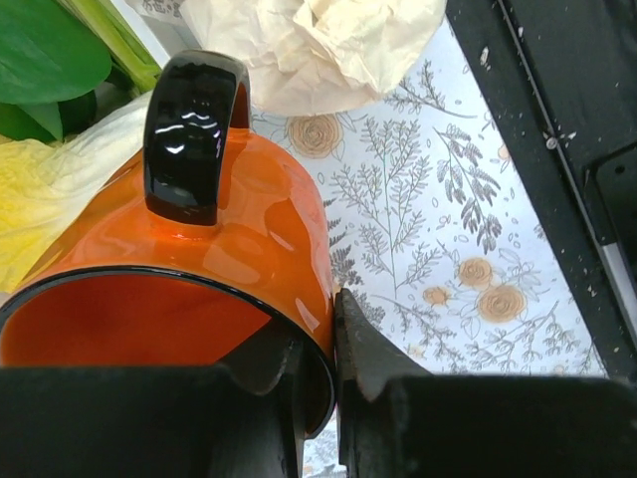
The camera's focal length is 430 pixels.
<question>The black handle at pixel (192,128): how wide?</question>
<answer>1.6cm</answer>
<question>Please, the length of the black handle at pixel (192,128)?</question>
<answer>3.6cm</answer>
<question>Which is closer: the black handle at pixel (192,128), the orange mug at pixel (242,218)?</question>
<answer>the black handle</answer>
